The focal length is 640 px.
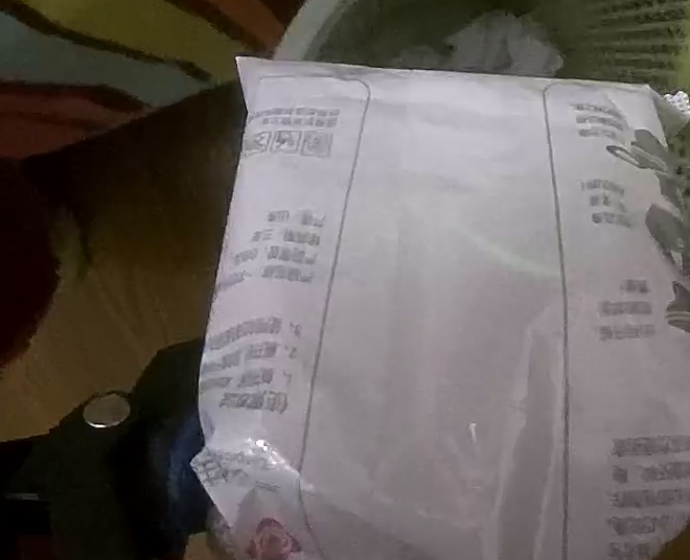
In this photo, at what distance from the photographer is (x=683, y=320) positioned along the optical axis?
7.5cm

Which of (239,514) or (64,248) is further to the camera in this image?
(64,248)

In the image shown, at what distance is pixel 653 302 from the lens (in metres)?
0.077

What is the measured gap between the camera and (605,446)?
69mm

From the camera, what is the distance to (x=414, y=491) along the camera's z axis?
7.1 cm

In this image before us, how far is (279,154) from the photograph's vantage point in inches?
3.84

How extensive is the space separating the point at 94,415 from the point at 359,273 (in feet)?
0.138

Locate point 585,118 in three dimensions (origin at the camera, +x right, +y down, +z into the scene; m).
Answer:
(0.038, -0.025, 0.094)

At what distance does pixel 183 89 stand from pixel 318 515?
33.1 centimetres

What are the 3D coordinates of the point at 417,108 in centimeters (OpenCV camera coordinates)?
(1.1, -2.7, 9.8)

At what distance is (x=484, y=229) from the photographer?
0.085 m

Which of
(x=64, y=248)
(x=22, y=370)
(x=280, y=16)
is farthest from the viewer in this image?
(x=22, y=370)

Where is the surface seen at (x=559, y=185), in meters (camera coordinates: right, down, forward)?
(0.030, -0.013, 0.087)

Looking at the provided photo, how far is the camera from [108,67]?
10.32 inches

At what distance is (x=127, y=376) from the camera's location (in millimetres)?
546

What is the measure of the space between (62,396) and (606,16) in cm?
54.1

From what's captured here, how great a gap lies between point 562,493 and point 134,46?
24.6 cm

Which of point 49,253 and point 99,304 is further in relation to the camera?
point 99,304

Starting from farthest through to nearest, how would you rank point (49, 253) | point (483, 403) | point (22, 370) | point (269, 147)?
point (22, 370), point (49, 253), point (269, 147), point (483, 403)

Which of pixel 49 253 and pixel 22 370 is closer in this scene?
pixel 49 253

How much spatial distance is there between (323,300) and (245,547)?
34 mm

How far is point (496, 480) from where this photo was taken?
0.070m
